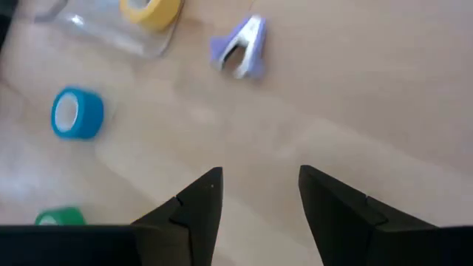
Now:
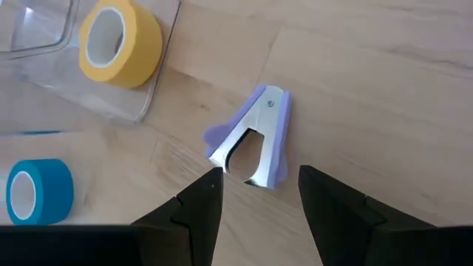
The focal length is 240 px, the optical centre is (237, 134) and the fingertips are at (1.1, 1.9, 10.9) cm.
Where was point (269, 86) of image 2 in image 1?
[252, 15]
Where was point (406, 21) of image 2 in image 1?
out of view
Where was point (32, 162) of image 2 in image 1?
[78, 91]
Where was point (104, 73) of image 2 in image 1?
[139, 14]
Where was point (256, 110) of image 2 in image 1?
[243, 32]
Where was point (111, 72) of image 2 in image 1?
[145, 12]
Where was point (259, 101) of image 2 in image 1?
[245, 26]
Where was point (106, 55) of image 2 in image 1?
[138, 5]
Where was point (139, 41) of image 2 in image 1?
out of view
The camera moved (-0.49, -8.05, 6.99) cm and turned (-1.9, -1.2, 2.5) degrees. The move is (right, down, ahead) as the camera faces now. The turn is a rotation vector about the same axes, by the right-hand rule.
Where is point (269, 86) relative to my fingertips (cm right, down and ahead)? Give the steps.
In image 1: (252, 15)
Lens distortion: small
Corrected for the turn = (252, 15) rotated by (1.9, 1.2, -2.5) degrees = (252, 4)
Shift in y = 4 − 86 = -82 px
Pixels from centre = 4 − 134 = -130 px
Depth = (focal length × move down − pixels from centre × move ahead) / shift = (240 × (-8.05) − (-130) × 6.99) / (-82) = (-1932 − (-908.7)) / (-82) = -1023.3 / (-82) = 12.5 cm
Right of the camera = (x − centre x) × depth / focal length = (269 − 237) × 12.5 / 240 = 1.7 cm
Down from the camera = (y − centre y) × depth / focal length = (86 − 134) × 12.5 / 240 = -2.5 cm
From the fingertips = (right, down, depth) − fingertips = (1.7, -2.5, 12.5) − (1.1, 1.9, 10.9) = (0.6, -4.4, 1.6) cm
Is that point where the fingertips would close? no
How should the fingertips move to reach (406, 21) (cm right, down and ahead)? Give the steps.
In image 1: out of view, so can't triangulate
Depth by eye ≈ 11.4 cm
Right of the camera ≈ 8.2 cm
Down from the camera ≈ -5.5 cm
From the fingertips = (right, down, depth) − fingertips = (8.2, -5.5, 11.4) − (1.1, 1.9, 10.9) = (7.1, -7.4, 0.5) cm
Is that point where the fingertips would close? no
